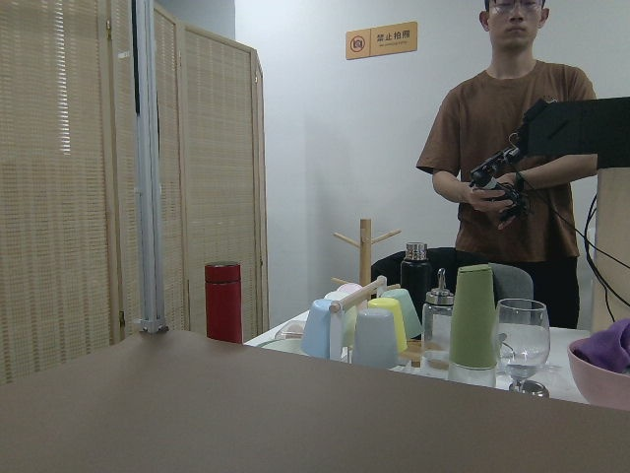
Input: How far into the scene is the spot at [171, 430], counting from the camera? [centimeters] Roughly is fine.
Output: Depth: 49cm.
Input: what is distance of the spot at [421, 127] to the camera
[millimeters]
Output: Somewhere near 2457mm.
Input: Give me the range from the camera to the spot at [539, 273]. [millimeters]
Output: Close to 1435mm.
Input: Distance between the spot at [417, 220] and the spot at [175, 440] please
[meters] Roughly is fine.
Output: Best guess: 2.18m.
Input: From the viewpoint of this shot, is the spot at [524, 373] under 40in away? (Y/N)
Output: Y.
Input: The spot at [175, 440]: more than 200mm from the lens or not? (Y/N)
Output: Y.
